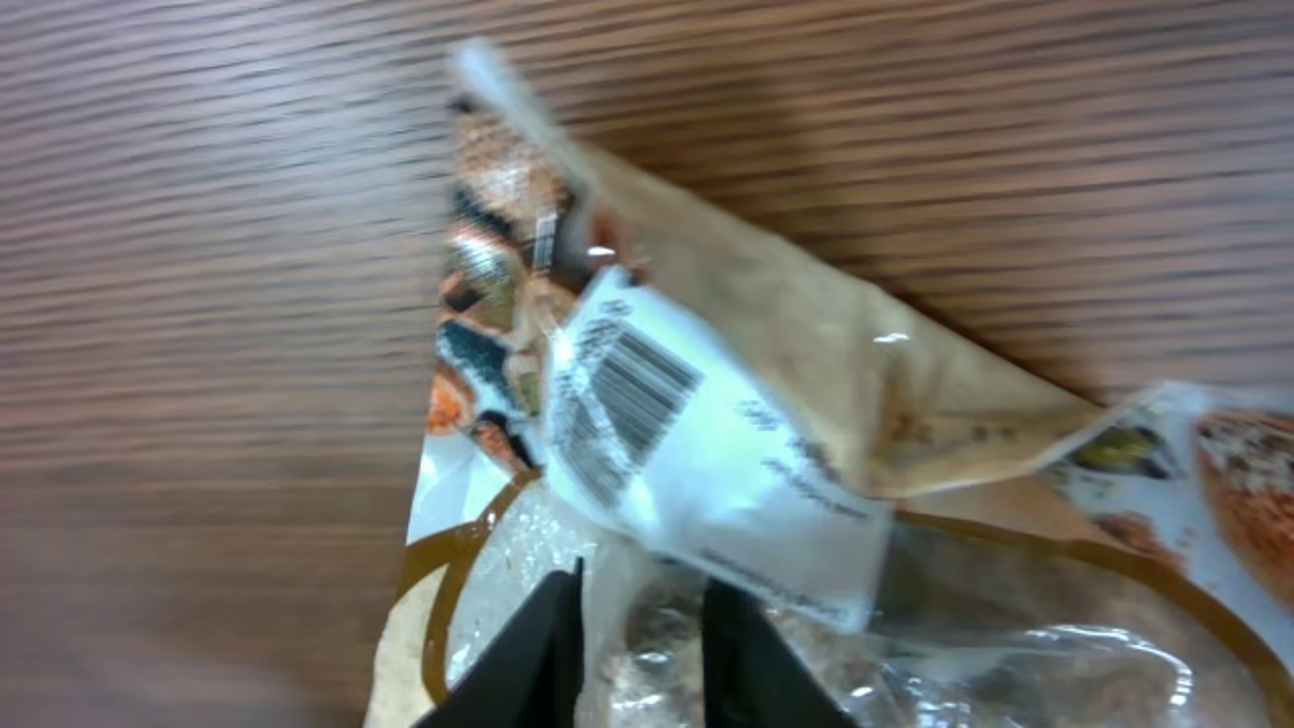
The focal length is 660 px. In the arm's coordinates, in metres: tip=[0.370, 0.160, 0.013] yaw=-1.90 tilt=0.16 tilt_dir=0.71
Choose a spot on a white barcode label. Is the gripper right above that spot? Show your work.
White barcode label: pixel (684, 464)
Spot straight below the gripper: (645, 576)
Offset right in the picture ≈ 0.006 m
Offset up in the picture ≈ 0.021 m
Picture right, in the arm's axes = (cos(yaw), sin(yaw)) = (cos(-1.90), sin(-1.90)) = (-0.323, -0.946)
Picture up, in the arm's axes = (-sin(yaw), cos(yaw)) = (0.946, -0.323)
Move = offset right × picture right + offset up × picture up = 0.006 × (-0.323, -0.946) + 0.021 × (0.946, -0.323) = (0.018, -0.012) m
Target = tip + move = (0.370, 0.160) + (0.018, -0.012) = (0.388, 0.148) m
Length of the move = √(0.018² + (-0.012)²) = 0.022 m
Lined up (within 0.02 m)? 0.022 ≥ 0.02, so no
